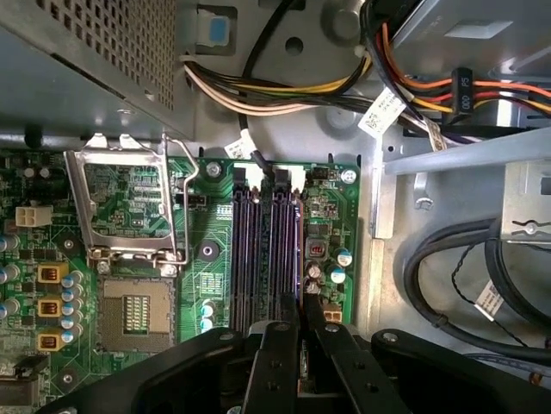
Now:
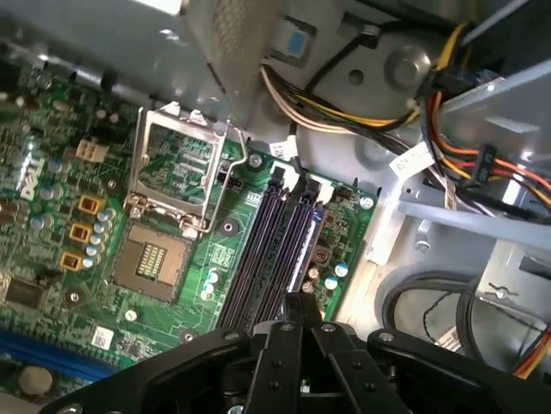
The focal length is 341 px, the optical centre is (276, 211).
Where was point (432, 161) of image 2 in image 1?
[403, 106]
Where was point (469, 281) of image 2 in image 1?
[490, 226]
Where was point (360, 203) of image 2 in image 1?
[342, 179]
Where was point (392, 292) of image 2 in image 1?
[409, 265]
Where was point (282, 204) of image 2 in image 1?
[257, 208]
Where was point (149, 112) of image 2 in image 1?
[76, 153]
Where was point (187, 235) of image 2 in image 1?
[166, 274]
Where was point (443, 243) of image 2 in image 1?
[447, 193]
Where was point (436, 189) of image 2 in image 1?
[420, 137]
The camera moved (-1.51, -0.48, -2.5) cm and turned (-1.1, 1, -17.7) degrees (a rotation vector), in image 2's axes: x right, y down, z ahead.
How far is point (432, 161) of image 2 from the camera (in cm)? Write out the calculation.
In image 1: (403, 106)
Lens distortion: small
Without the rotation = (403, 106) rotated by (1.1, -1, 17.7) degrees = (424, 142)
Parallax in y = 142 - 161 = -19 px
Pixels from centre = 142 - 211 = -69 px
Depth = (focal length · move down - pixels from centre · move ahead) / parallax = (341 · (-0.48) - (-69) · (-2.5)) / (-19) = (-163.68 - 172.5) / (-19) = -336.18 / (-19) = 17.7 cm
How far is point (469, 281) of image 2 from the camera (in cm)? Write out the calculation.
In image 1: (490, 226)
Lens distortion: small
Without the rotation = (490, 226) rotated by (1.1, -1, 17.7) degrees = (468, 282)
Parallax in x = 468 - 469 = -1 px, too small to triangulate
Estimated depth ≈ 20.9 cm
